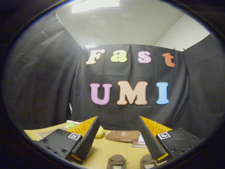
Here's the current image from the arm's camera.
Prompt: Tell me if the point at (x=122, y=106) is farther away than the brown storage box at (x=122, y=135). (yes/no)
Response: Yes

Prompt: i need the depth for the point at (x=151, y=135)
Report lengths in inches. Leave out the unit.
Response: 2.7

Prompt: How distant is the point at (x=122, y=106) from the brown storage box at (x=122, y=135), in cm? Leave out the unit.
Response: 44.3

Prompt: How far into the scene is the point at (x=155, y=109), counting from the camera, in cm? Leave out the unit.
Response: 76.0

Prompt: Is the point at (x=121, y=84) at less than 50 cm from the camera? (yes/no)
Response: No

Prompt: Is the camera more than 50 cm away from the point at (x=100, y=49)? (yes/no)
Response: Yes

